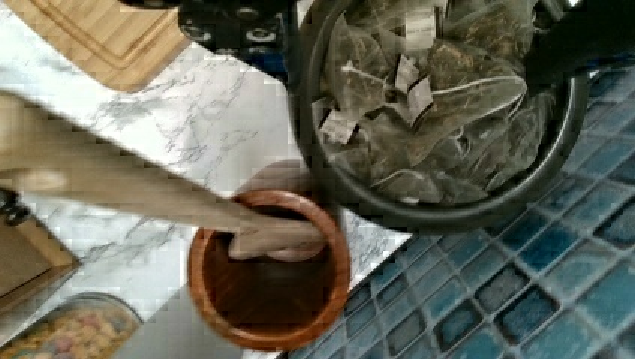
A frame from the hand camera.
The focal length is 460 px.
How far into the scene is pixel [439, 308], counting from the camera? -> 30.1 cm
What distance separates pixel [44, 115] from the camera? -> 9.4 cm
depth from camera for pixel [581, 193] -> 27.7 cm
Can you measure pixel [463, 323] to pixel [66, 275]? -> 32.0 cm
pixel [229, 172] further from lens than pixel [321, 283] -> Yes
